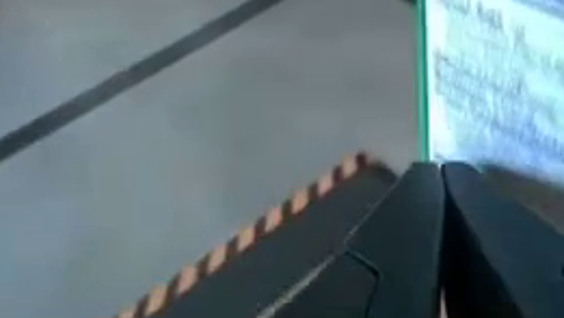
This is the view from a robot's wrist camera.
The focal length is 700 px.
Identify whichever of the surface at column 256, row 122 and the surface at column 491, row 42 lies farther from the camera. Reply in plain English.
That's the surface at column 256, row 122.
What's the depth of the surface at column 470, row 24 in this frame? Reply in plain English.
The depth is 0.093 metres.
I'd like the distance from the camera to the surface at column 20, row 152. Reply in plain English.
1.651 metres.
